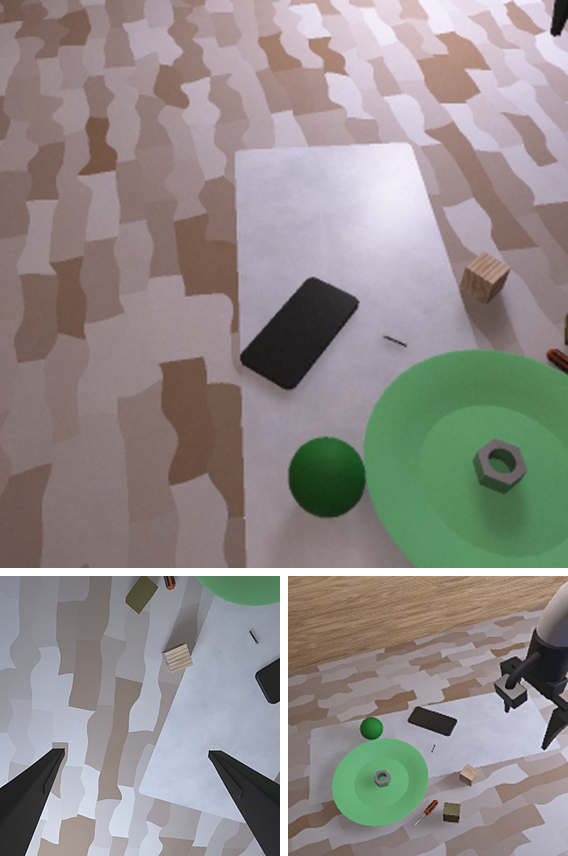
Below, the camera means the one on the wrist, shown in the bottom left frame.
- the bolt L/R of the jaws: right
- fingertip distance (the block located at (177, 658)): 25.9 centimetres
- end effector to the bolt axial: 27.4 centimetres
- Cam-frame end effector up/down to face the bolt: up
